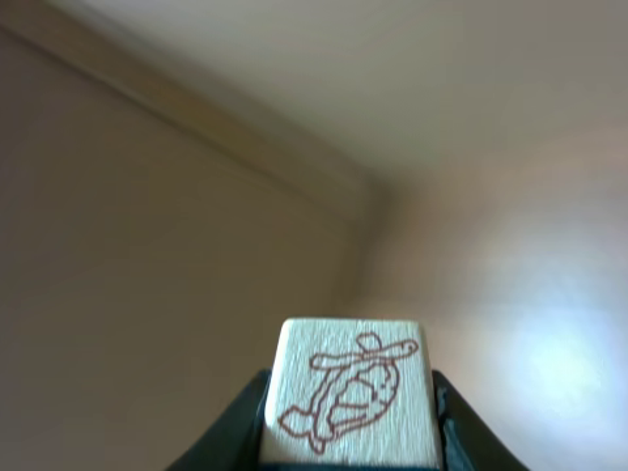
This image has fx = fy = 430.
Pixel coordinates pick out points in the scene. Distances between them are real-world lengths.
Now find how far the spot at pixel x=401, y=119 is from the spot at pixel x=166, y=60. About 381 millimeters, straight-line.
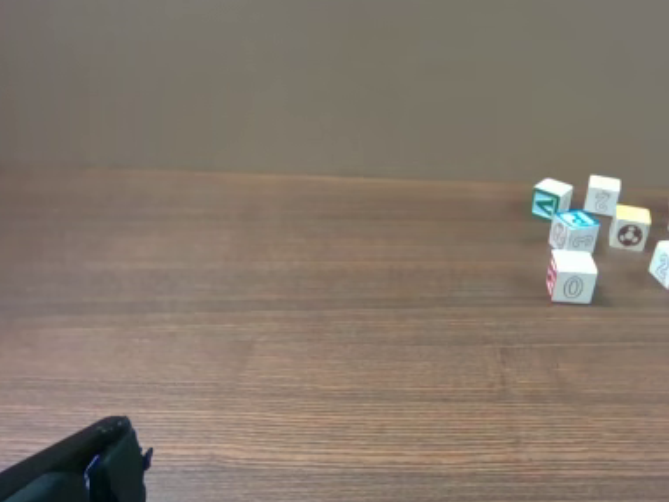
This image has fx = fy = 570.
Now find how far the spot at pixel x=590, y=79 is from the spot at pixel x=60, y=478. About 589 millimeters, straight-line.
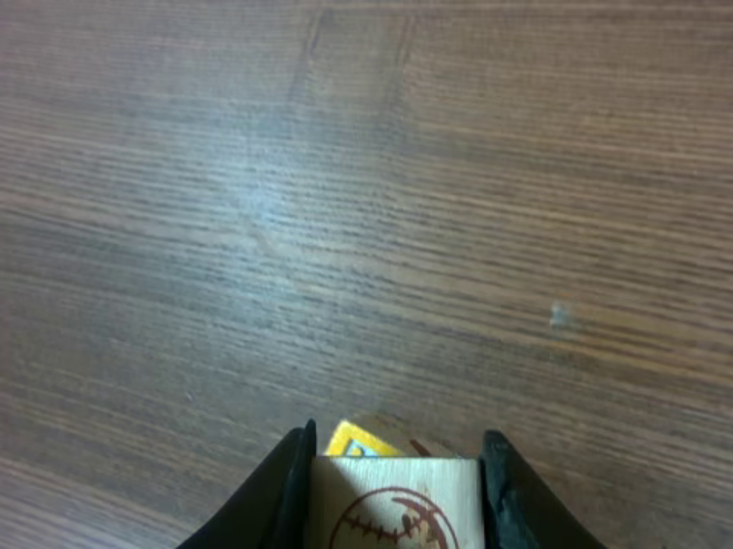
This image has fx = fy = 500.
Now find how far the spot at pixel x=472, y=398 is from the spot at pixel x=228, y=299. About 88 millimeters, straight-line.
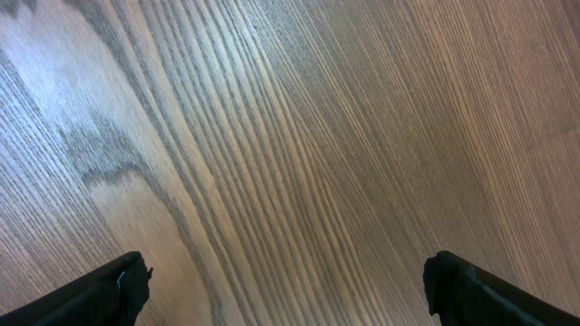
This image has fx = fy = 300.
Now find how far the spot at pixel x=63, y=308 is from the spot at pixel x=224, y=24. About 190 millimeters, straight-line.
